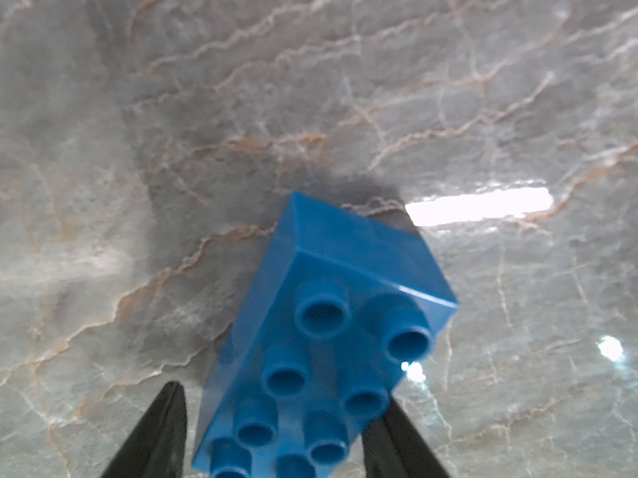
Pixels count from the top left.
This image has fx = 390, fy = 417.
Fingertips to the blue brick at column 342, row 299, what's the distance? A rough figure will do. 5 cm
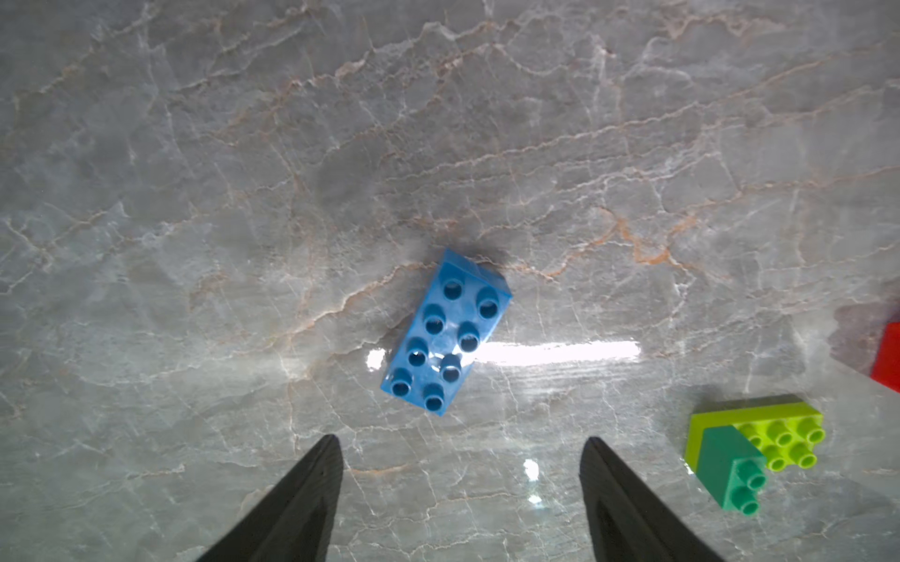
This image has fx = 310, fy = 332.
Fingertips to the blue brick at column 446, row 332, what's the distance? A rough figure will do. 5 cm
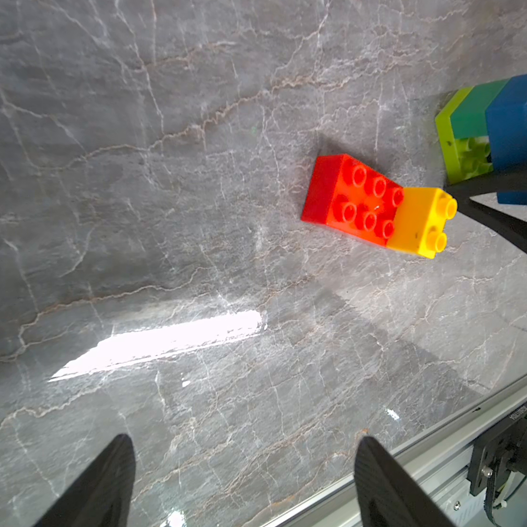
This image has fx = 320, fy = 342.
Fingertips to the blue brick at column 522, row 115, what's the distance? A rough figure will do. 22 cm
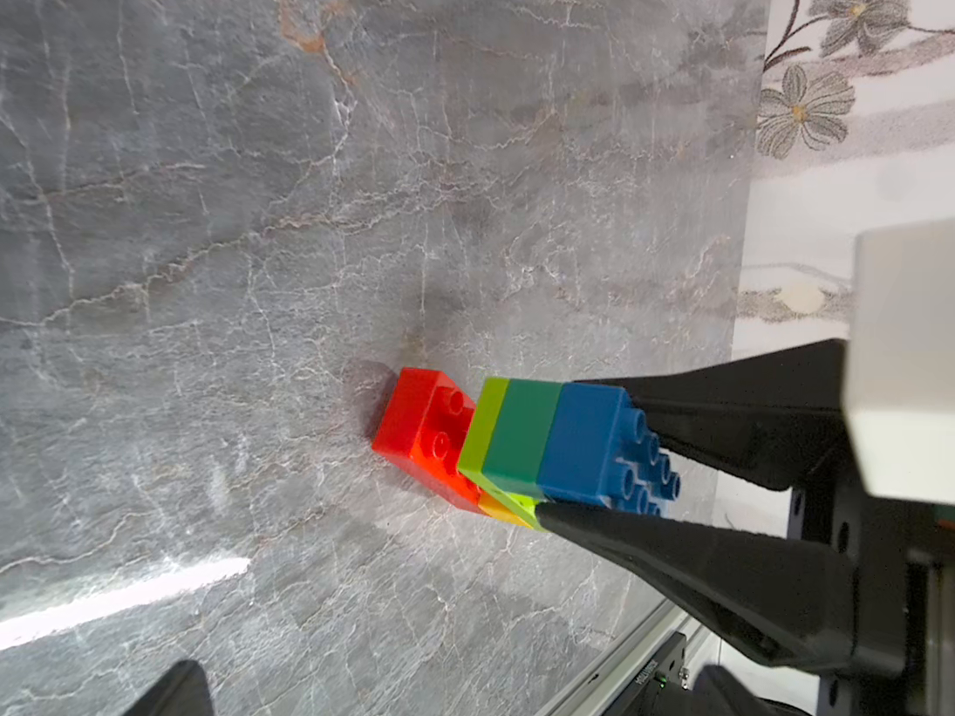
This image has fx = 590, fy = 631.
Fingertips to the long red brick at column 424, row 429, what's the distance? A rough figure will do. 12 cm
